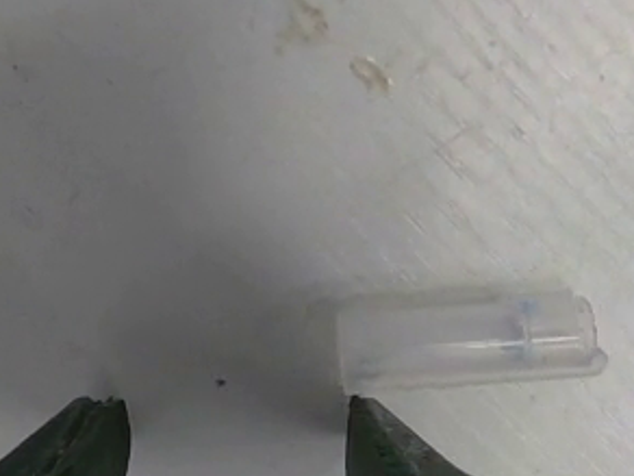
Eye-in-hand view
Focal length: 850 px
Work out how far the spot at pixel (24, 335) is from the camera's viewpoint. Round it. Tell me briefly.
=> 0.14 m from the camera.
Tell me the distance from the viewpoint to the spot at pixel (591, 177). Round it. Answer in a sentence.
=> Its depth is about 0.14 m.
distance from camera to the spot at pixel (615, 444)? Round it. Tell me briefly.
=> Close to 0.16 m.
Report the point-to-point distance between the spot at pixel (615, 444) and the spot at pixel (363, 277). Round it. Tell me briefly.
=> Straight line: 0.06 m.
